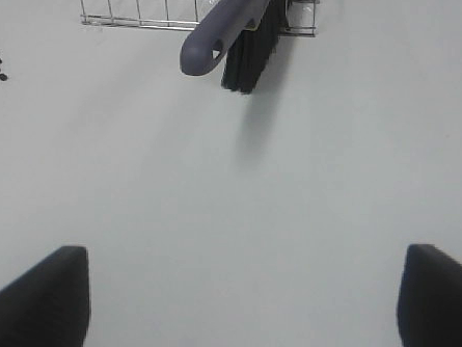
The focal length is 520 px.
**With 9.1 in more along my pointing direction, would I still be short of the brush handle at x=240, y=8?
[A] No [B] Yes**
B

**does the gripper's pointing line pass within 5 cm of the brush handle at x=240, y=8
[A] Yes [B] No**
A

